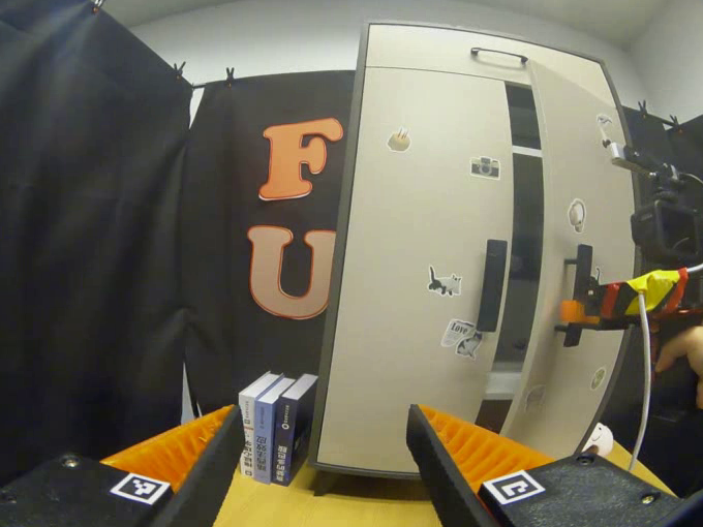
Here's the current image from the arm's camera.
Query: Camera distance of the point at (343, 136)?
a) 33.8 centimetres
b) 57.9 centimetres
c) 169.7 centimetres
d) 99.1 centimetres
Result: d
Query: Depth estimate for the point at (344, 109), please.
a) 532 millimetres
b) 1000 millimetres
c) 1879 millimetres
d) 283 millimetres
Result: b
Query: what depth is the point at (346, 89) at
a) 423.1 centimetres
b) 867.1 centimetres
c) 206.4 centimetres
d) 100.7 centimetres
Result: d
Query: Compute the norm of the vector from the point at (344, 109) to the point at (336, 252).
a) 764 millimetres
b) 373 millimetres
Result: a
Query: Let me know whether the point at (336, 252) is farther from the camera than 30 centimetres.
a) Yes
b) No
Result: a
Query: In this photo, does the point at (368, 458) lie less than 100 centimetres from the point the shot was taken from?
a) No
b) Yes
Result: b
